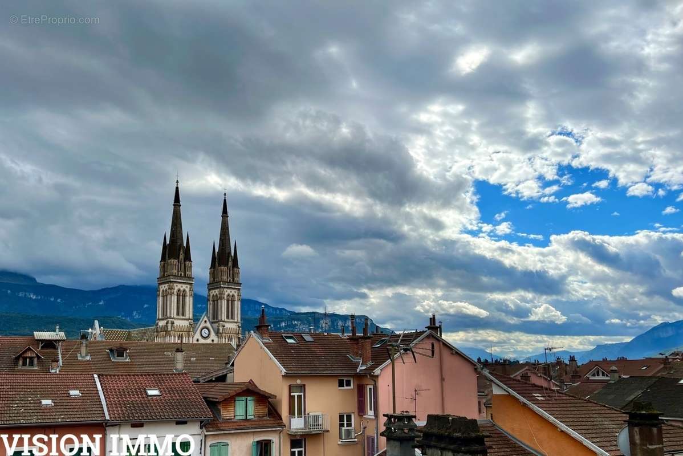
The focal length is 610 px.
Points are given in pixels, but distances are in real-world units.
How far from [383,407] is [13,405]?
21279mm

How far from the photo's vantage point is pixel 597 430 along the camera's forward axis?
22688mm

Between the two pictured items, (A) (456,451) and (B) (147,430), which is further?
(B) (147,430)

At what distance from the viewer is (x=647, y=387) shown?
49594 millimetres

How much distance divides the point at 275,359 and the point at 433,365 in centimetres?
1071

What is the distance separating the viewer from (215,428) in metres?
36.2

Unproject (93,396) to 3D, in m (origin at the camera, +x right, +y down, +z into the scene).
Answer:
(-13.79, 9.35, 34.09)

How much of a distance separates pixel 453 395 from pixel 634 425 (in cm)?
3057

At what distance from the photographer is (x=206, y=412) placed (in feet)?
116

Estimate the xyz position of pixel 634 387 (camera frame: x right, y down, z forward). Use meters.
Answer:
(25.65, 13.98, 53.69)

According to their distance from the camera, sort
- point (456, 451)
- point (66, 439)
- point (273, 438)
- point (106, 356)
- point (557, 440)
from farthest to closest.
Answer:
1. point (106, 356)
2. point (273, 438)
3. point (66, 439)
4. point (557, 440)
5. point (456, 451)

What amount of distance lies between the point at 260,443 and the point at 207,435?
3656mm

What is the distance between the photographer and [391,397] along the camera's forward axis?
132 feet

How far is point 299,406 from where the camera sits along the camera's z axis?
40.2 m

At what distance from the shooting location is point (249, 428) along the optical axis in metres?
37.3

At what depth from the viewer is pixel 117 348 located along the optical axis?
67188 mm

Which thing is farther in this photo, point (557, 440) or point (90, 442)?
point (90, 442)

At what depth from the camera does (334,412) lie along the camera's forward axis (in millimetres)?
41094

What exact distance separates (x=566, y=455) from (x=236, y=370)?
2908 centimetres

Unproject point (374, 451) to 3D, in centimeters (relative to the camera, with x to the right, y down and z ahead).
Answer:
(213, 1453, 3988)

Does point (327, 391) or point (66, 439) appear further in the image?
point (327, 391)

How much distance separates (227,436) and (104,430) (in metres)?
7.29

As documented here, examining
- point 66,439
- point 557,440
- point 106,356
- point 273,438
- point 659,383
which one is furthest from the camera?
point 106,356
